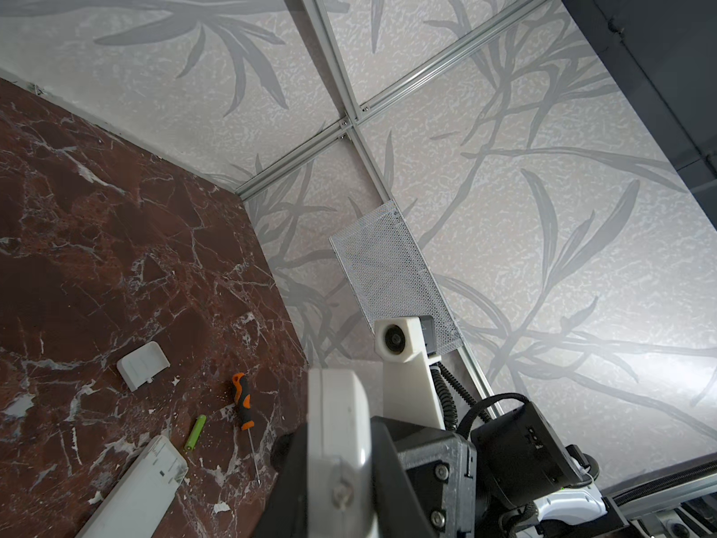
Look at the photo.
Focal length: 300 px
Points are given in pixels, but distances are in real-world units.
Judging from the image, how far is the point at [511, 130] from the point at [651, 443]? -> Best guess: 72 cm.
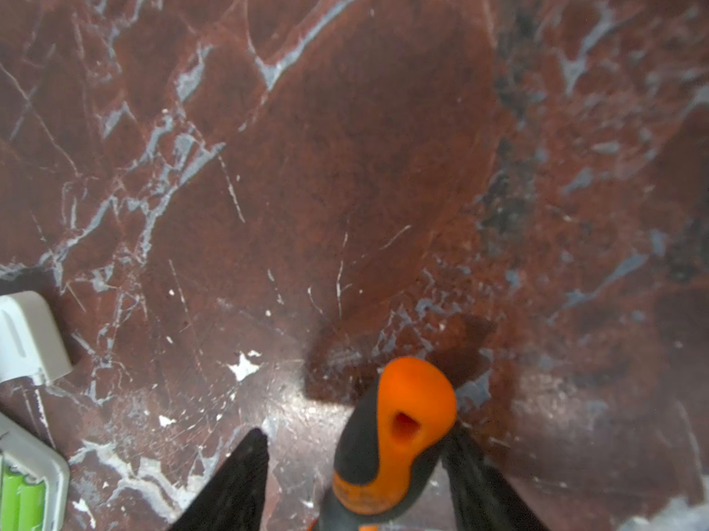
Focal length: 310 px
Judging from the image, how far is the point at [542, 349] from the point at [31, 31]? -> Best guess: 19 cm.
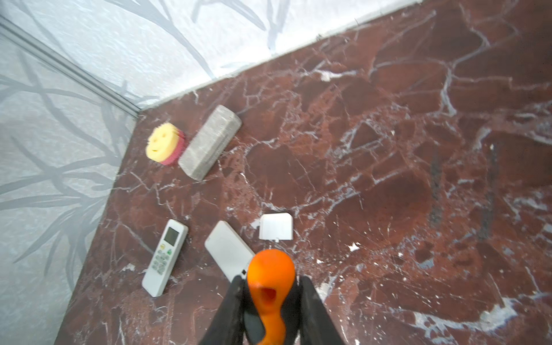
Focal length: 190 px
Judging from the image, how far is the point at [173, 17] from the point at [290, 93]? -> Best guess: 33 cm.
